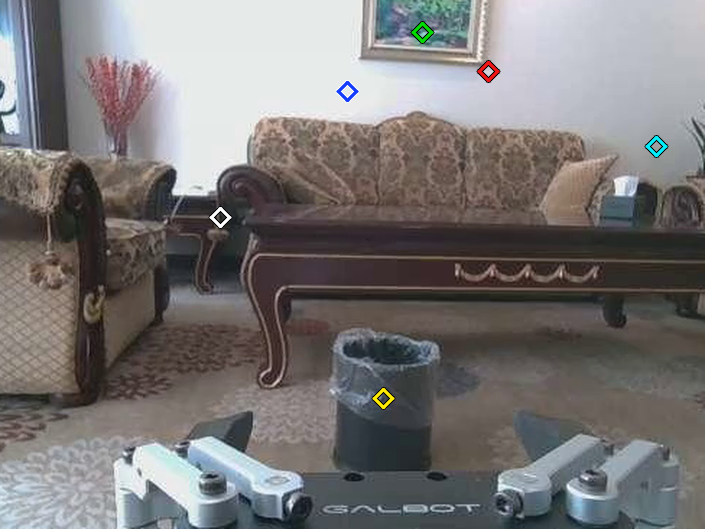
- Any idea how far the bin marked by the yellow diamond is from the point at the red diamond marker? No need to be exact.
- 3.1 m
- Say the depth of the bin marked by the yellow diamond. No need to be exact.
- 1.2 m
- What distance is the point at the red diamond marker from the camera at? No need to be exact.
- 3.8 m
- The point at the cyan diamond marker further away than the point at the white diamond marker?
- Yes
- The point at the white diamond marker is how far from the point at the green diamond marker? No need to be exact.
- 1.8 m
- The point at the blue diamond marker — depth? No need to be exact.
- 3.7 m
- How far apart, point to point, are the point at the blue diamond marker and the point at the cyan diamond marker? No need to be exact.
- 2.2 m
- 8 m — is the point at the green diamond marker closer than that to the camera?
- Yes
